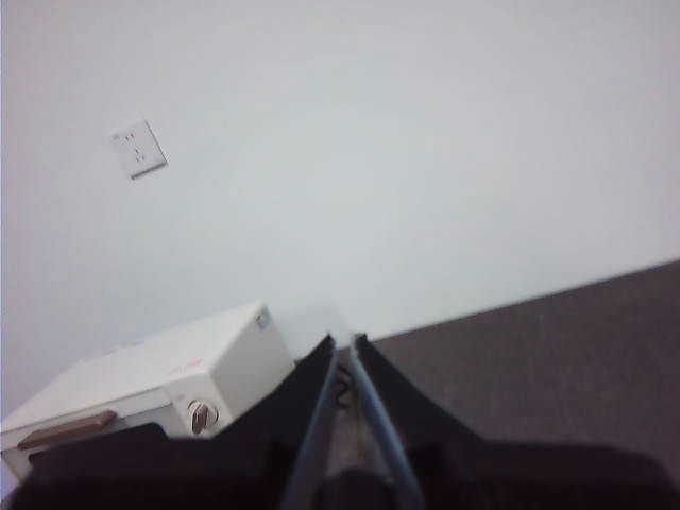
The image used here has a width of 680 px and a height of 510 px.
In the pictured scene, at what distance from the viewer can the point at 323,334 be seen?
967 mm

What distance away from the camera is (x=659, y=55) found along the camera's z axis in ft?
2.358

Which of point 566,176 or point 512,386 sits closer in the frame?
point 512,386

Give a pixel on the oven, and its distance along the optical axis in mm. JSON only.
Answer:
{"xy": [159, 392], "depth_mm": 570}

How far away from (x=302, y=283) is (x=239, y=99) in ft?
1.164

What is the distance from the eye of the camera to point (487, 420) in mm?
609

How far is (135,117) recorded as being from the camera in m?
0.863

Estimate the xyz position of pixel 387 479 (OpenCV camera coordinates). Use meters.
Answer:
(0.007, 0.040, 0.085)

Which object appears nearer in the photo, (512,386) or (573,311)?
(512,386)

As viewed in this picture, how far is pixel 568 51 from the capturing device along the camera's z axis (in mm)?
739

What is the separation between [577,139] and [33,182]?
0.988m

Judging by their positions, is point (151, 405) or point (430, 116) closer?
point (151, 405)

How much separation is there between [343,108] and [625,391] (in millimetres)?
584

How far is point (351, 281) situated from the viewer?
3.011 feet

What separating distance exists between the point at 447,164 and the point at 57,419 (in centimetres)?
68.2

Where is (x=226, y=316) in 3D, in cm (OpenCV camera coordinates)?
(-18.6, 9.6, 73.3)

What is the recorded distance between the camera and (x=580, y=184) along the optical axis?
798 millimetres

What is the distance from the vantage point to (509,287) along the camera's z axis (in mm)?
878
